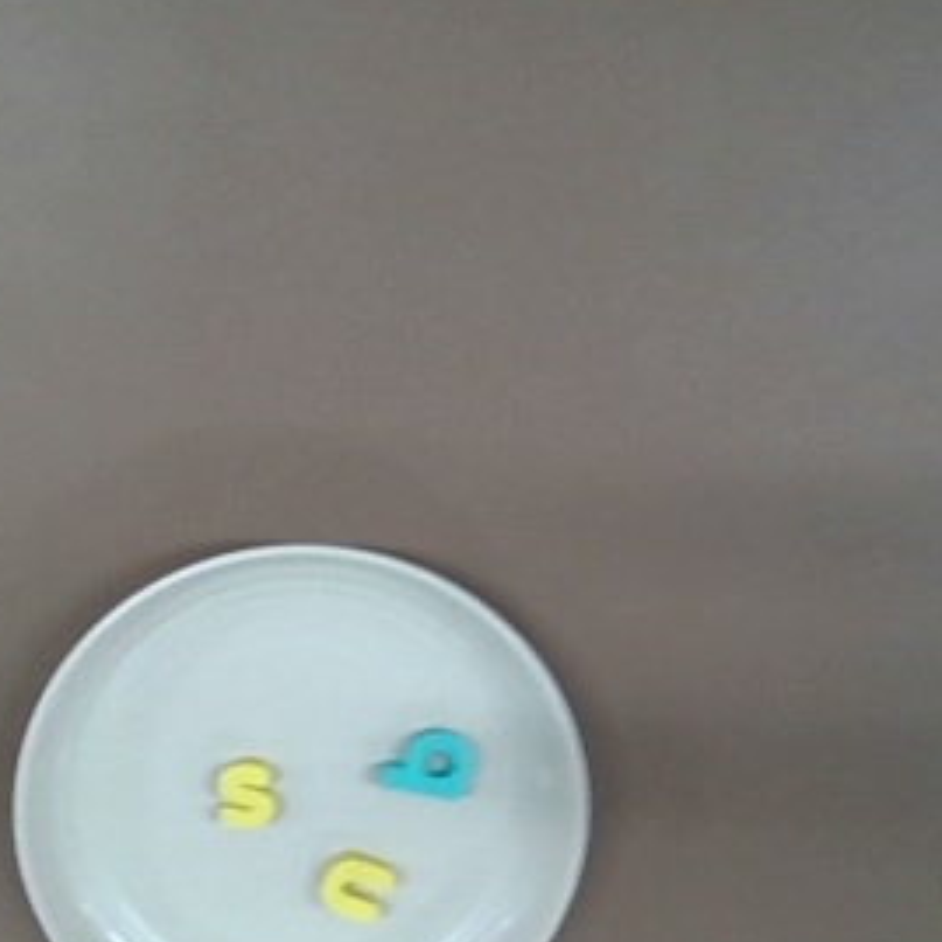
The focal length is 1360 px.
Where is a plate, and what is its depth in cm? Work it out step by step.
Pixel: (306, 779)
Endpoints: (15, 810), (586, 810)
Span in the image = 586 - 15 = 571 px
Actual span ≈ 19.8 cm
Distance = focal length · actual span / span in the image = 1360 · 19.8 / 571 = 47.2 cm
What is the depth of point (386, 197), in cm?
44.6
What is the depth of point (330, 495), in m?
0.469
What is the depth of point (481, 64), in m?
0.437
